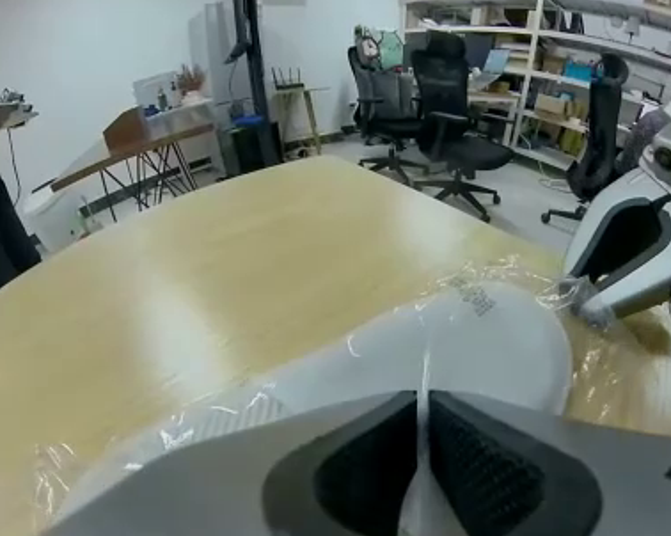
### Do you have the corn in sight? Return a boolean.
false

### Locate the white flat slipper and estimate the distance from the camera (metres).
(471, 345), 0.1 m

